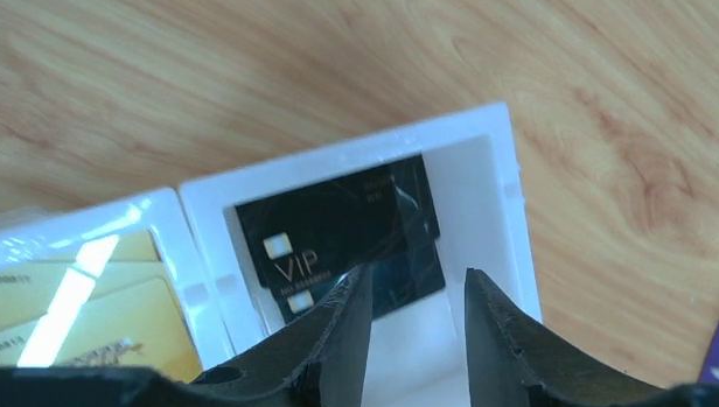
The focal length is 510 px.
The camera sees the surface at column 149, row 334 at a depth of 0.23 m.
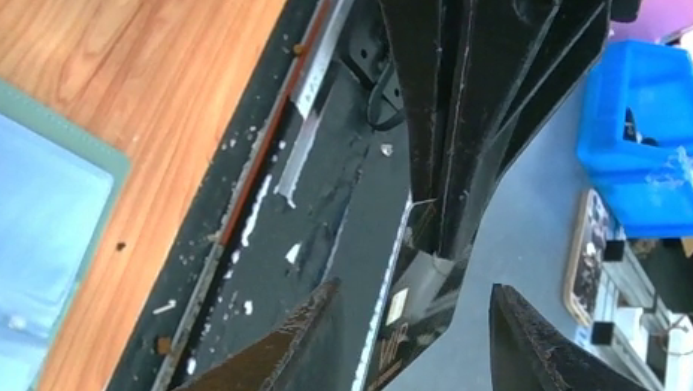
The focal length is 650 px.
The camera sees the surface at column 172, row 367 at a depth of 0.32 m.
